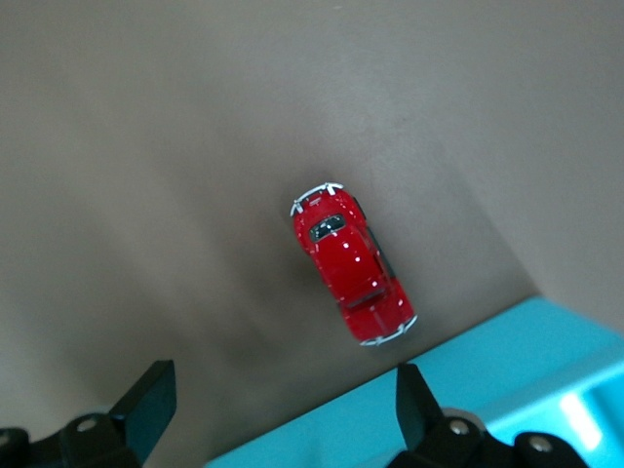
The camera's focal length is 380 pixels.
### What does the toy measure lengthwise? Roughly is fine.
about 0.11 m

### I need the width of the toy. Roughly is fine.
about 0.04 m

